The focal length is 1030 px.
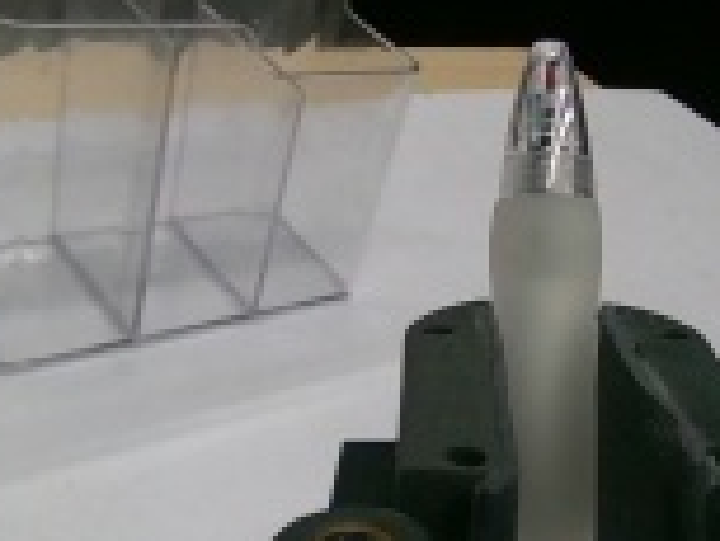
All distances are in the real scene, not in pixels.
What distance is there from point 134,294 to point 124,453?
5.0 centimetres

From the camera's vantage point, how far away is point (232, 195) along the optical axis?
30.3cm

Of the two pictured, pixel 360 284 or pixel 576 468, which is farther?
pixel 360 284

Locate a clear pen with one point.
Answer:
(548, 317)

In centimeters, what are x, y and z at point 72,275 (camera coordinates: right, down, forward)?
(-7.7, 0.2, 28.8)

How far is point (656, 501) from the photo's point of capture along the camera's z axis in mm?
82

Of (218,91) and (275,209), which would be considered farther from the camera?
(275,209)

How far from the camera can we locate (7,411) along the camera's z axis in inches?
11.02

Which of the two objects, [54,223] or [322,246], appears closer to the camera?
[54,223]

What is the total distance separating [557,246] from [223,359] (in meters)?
0.225

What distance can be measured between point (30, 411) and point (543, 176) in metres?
0.209

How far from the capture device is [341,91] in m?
0.302

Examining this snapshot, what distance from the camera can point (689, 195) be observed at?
1.700 ft

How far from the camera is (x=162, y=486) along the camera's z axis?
27.0cm

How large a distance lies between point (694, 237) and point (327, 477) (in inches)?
10.43

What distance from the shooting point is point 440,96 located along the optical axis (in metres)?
0.533

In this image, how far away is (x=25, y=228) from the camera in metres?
0.272

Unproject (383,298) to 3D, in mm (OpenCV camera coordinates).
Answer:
(9, 11, 368)
